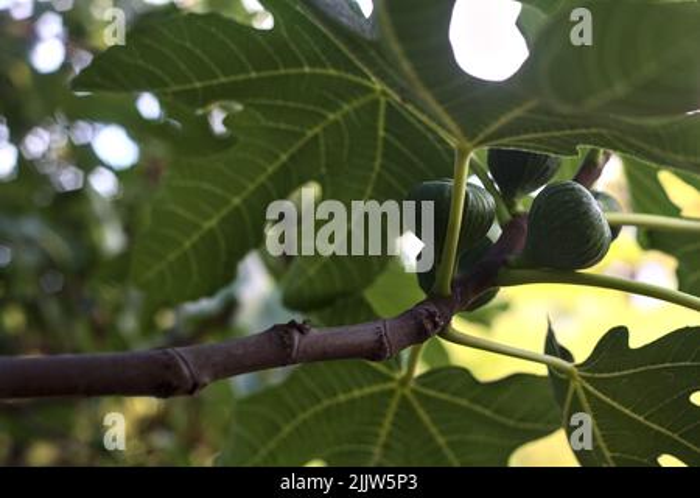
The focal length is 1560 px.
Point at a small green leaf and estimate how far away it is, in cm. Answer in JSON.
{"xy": [391, 419], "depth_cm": 76.6}
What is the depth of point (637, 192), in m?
0.78
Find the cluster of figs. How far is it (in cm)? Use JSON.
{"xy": [548, 217], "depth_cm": 60.1}
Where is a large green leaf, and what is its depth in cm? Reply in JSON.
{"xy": [269, 148], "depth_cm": 75.2}
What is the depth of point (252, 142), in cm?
75.3
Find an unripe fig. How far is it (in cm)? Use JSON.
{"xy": [565, 229], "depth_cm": 59.0}
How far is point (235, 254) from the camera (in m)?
0.79
